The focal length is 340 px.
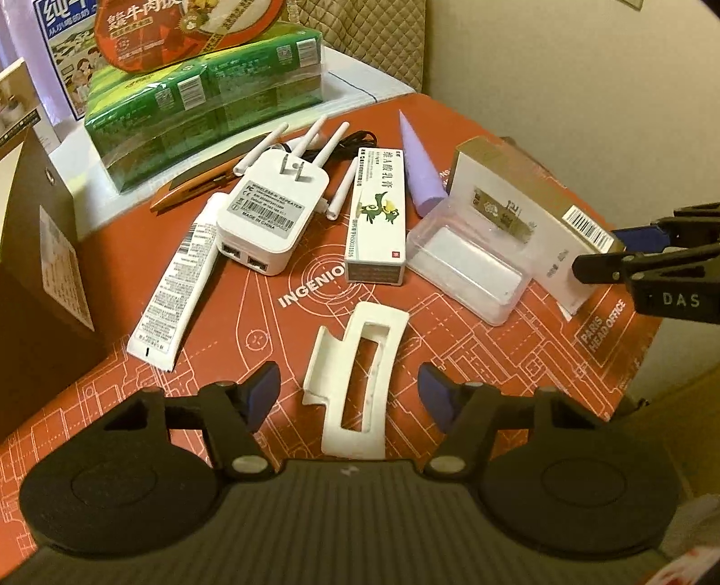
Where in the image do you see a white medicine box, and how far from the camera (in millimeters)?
(377, 211), 233 millimeters

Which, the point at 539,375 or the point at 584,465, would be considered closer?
the point at 584,465

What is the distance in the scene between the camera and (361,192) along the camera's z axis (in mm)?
245

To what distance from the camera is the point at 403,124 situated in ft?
0.904

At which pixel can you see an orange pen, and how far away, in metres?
(193,191), 0.277 metres

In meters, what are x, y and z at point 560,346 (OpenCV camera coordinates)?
(0.142, 0.038, 0.207)

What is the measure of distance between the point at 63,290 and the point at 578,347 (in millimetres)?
370

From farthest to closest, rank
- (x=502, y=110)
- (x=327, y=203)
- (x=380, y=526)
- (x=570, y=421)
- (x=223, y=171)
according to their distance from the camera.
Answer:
(x=502, y=110), (x=223, y=171), (x=327, y=203), (x=570, y=421), (x=380, y=526)

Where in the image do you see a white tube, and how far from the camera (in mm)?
[174,288], 217 mm

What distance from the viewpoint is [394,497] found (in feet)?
0.172

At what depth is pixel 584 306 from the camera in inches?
8.87

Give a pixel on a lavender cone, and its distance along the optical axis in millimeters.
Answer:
(419, 171), 256 millimeters

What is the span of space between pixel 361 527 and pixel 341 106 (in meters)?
0.409

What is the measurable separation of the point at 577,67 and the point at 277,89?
2.235 ft

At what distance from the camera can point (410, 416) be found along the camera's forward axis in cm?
18.5

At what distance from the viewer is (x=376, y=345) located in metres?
0.208

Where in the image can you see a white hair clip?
(360, 368)

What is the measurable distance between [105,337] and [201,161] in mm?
201

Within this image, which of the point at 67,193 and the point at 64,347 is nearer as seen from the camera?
the point at 64,347

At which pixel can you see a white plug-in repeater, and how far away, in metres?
(269, 215), 0.214 metres

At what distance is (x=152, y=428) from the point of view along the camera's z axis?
6.6cm

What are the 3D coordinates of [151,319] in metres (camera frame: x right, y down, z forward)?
(-0.147, 0.020, 0.206)

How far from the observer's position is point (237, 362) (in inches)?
7.88
